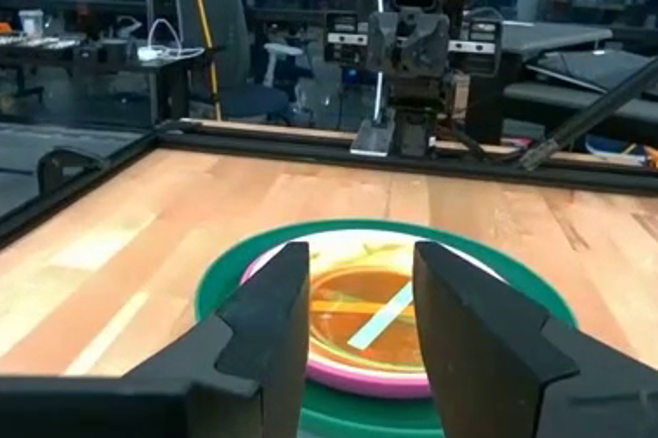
Query: What's the spacing between the jaw tips and the dark green plate @ 384,423?
Result: 0.203 m.
